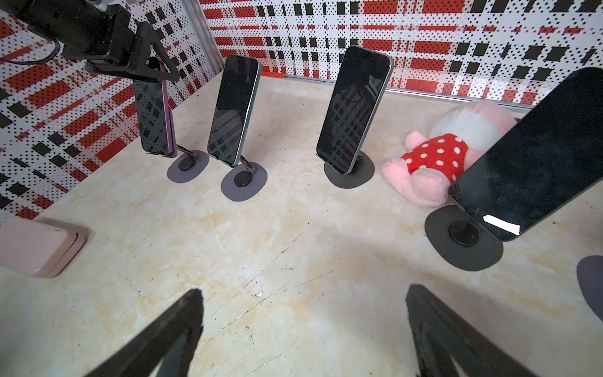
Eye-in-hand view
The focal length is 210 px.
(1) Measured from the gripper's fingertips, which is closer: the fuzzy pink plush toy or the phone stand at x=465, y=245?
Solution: fuzzy pink plush toy
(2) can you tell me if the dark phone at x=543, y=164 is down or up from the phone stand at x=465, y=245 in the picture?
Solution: up
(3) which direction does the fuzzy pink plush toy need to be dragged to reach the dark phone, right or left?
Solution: right
